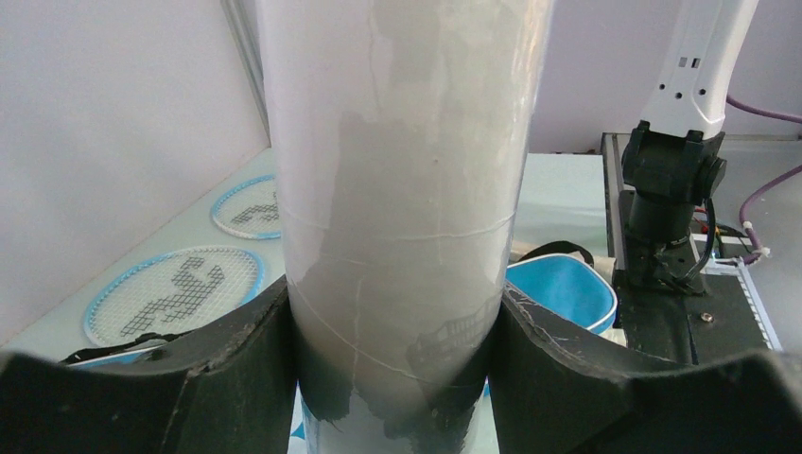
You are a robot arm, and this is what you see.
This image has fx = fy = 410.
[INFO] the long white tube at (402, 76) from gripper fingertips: 94 mm
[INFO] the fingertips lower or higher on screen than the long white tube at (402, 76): lower
